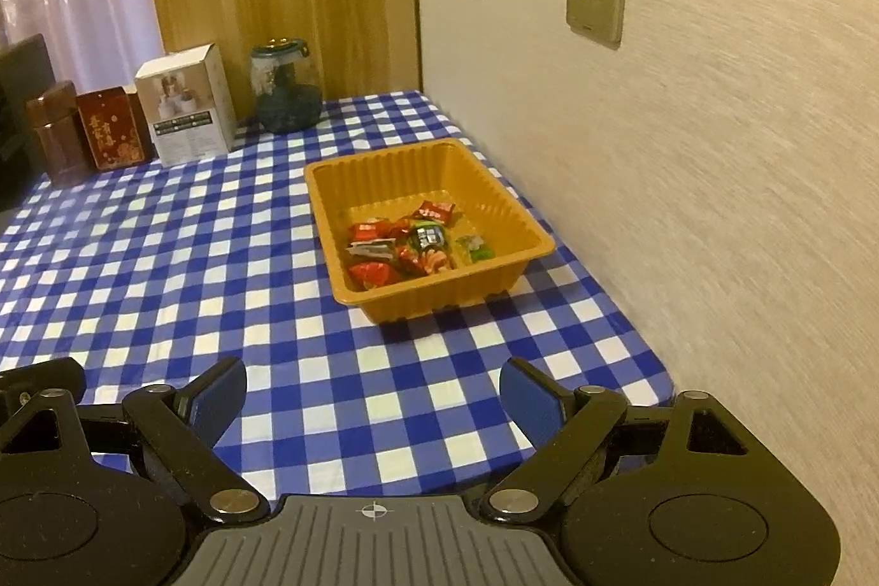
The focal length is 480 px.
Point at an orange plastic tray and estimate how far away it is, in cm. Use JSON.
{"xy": [351, 190], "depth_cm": 63.3}
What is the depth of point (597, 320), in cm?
43.8
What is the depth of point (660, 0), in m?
0.292
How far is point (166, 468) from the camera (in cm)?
6.4
